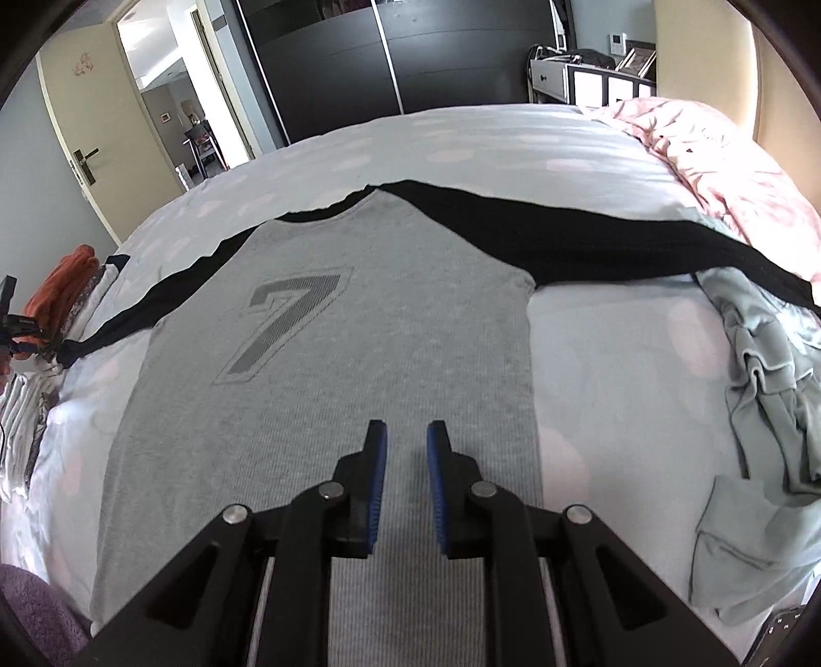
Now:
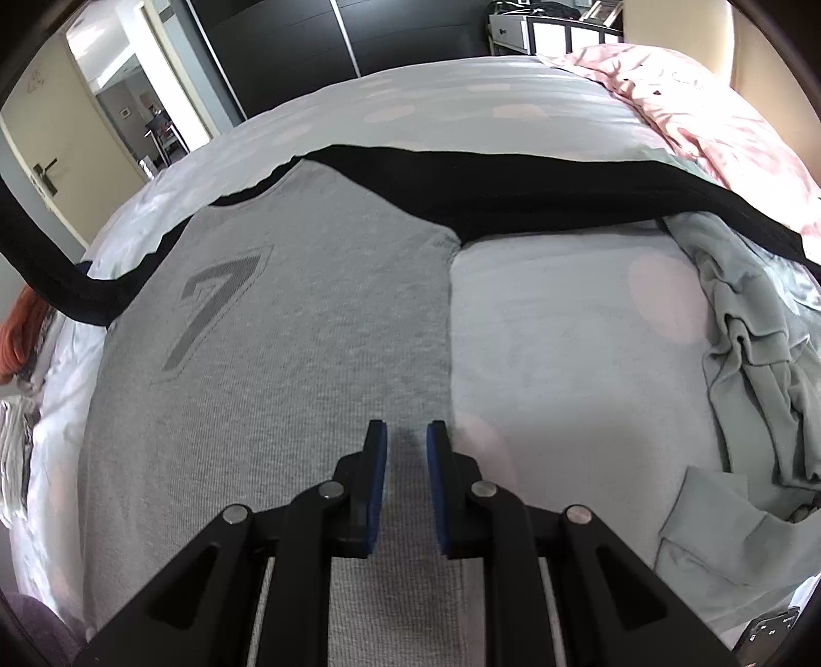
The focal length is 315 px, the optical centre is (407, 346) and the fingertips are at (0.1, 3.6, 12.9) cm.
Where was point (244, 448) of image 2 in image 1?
[331, 454]
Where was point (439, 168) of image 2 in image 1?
[511, 215]
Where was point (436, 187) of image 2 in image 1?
[510, 233]
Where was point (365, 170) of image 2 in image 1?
[441, 208]
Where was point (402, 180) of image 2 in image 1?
[478, 223]
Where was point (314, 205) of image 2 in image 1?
[392, 235]
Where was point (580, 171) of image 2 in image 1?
[626, 228]
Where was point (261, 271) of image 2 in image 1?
[343, 289]
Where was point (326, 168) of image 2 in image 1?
[402, 201]
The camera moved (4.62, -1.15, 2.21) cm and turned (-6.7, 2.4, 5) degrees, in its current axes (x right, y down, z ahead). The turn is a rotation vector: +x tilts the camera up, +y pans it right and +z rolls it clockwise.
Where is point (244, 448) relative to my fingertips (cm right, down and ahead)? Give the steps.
Match in image 1: (331, 454)
Lens distortion: too large to triangulate
Depth by eye ≈ 15.2 cm
Right of the camera ≈ -9.1 cm
Down from the camera ≈ 5.7 cm
From the fingertips = (right, down, depth) - fingertips = (-9.1, 5.7, 15.2) - (0.1, 3.6, 12.9) = (-9.2, 2.1, 2.3) cm
If I closed now, would that point be between the fingertips? no
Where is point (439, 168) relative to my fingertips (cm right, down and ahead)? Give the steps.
Match in image 1: (511, 215)
Lens distortion: too large to triangulate
Depth by eye ≈ 23.1 cm
Right of the camera ≈ 2.7 cm
Down from the camera ≈ -14.8 cm
From the fingertips = (right, down, depth) - fingertips = (2.7, -14.8, 23.1) - (0.1, 3.6, 12.9) = (2.6, -18.4, 10.2) cm
If I closed now, would that point be between the fingertips? no
